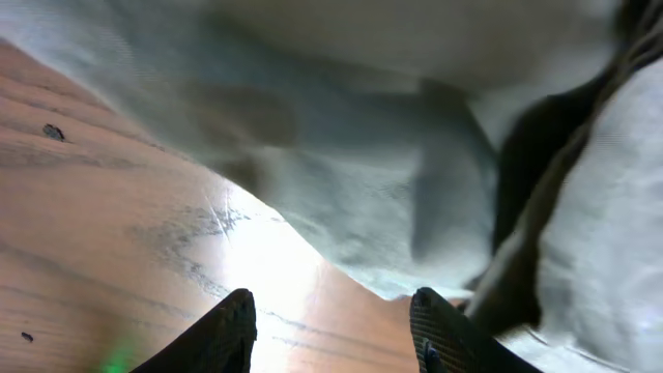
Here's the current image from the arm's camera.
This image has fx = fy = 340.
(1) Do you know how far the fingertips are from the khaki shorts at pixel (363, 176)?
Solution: about 51 millimetres
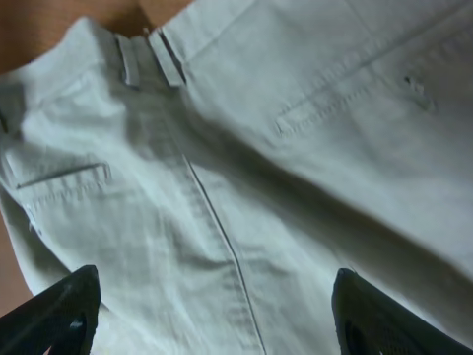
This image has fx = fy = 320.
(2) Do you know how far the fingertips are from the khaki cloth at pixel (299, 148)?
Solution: about 122 millimetres
